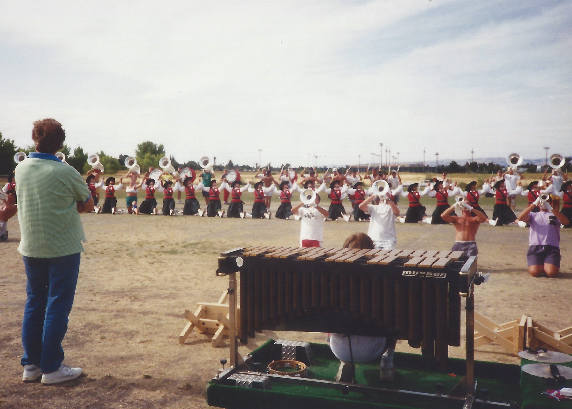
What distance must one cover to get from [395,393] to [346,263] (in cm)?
106

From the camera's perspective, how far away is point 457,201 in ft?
25.6

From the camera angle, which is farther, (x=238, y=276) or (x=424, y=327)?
(x=238, y=276)

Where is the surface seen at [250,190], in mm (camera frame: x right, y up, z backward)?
(-1431, 544, -20156)

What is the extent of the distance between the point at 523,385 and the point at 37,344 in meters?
3.78

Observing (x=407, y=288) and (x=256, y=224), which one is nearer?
(x=407, y=288)

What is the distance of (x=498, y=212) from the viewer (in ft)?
52.4

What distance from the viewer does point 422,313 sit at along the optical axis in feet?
11.8

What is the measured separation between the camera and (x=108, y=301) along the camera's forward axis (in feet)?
21.3

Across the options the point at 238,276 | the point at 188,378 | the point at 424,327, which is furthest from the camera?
the point at 238,276

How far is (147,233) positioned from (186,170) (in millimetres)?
6590

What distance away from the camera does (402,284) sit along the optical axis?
362cm

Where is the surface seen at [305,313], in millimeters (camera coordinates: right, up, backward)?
(154, -851, -3941)

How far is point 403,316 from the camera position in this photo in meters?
3.65

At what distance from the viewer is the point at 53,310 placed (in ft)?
12.7

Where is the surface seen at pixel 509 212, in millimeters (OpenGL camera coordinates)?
(7056, -261, -15930)

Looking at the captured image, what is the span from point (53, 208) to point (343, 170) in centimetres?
2320

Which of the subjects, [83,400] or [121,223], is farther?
[121,223]

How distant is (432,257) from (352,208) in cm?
1613

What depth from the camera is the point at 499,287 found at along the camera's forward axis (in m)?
7.50

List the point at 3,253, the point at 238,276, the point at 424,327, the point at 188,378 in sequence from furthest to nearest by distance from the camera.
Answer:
the point at 3,253 → the point at 238,276 → the point at 188,378 → the point at 424,327

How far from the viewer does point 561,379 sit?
368cm

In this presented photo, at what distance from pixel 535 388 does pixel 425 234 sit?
33.7 ft
